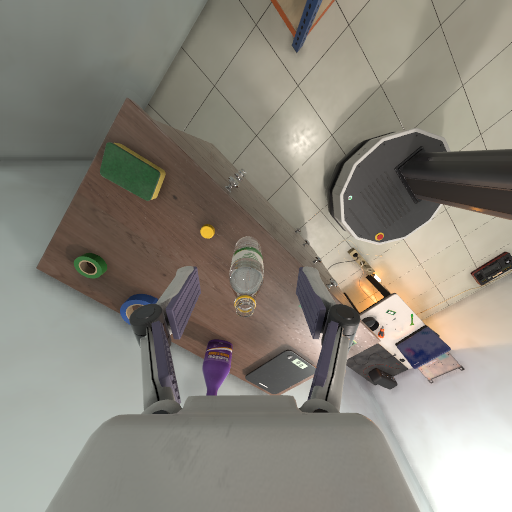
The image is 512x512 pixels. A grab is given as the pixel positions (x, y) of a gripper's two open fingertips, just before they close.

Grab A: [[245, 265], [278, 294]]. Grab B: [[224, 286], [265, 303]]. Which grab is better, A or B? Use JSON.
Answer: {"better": "B", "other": "misses"}

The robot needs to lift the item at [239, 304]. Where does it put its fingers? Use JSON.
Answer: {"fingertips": [[228, 294], [262, 296]]}

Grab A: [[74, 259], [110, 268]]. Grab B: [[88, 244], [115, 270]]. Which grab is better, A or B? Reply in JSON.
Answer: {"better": "A", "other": "slips"}

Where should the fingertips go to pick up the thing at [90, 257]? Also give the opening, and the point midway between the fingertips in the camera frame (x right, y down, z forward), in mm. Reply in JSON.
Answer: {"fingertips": [[78, 251], [106, 276]], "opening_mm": 84, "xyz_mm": [-406, 21, 461]}

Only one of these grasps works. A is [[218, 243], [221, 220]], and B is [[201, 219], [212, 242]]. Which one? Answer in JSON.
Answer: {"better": "B", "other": "misses"}

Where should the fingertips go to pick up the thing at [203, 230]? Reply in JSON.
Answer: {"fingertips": [[197, 223], [218, 237]]}

